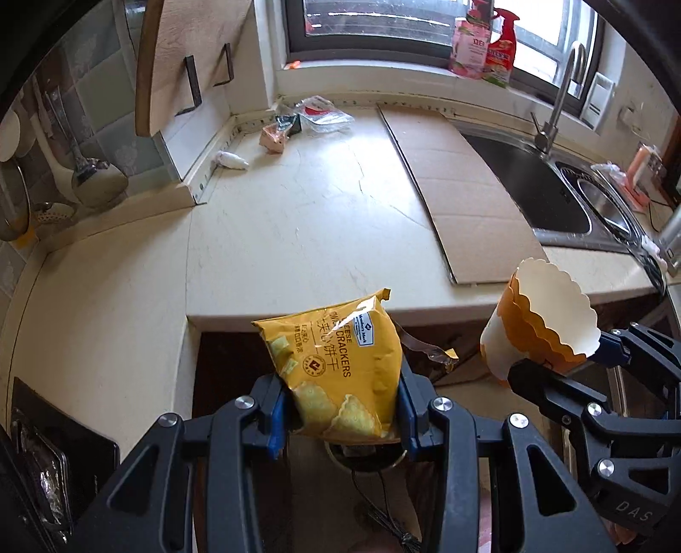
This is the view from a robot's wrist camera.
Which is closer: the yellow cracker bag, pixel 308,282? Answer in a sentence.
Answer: I'd say the yellow cracker bag.
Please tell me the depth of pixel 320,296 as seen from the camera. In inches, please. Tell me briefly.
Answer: About 10.2 inches from the camera.
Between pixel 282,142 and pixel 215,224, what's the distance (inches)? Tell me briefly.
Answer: Roughly 7.5 inches.
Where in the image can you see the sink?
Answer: 532,187
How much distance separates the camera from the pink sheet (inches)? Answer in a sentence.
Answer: I don't see a pink sheet.
